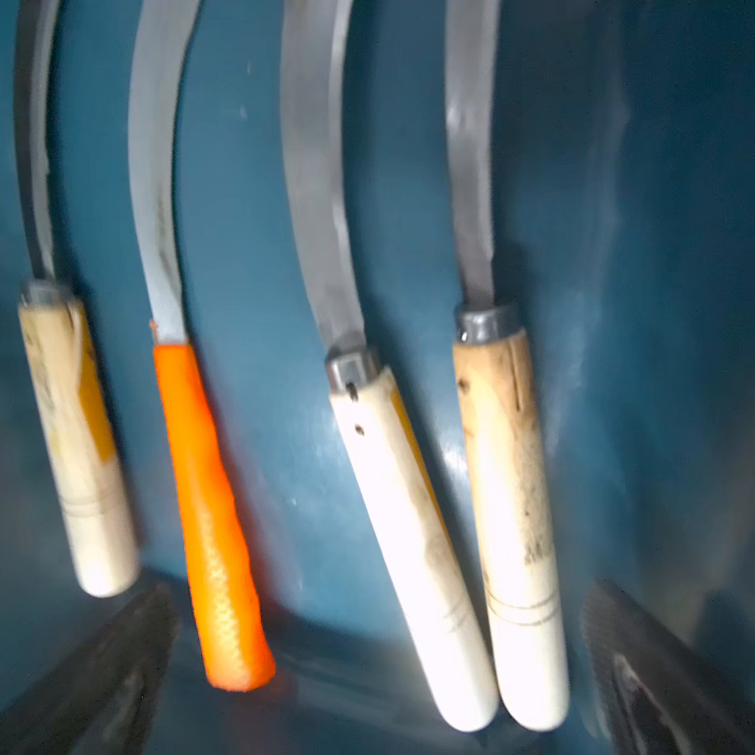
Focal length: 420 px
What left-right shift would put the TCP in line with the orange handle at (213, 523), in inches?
left 2.4 inches
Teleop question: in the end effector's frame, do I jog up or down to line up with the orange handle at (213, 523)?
down
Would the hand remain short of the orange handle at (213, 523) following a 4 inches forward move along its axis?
nope
